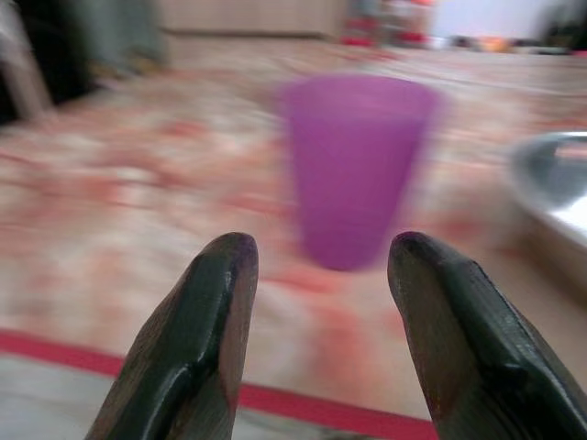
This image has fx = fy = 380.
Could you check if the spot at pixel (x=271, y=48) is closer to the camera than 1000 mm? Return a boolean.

true

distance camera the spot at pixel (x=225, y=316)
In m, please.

0.06

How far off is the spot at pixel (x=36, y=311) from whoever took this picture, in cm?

17

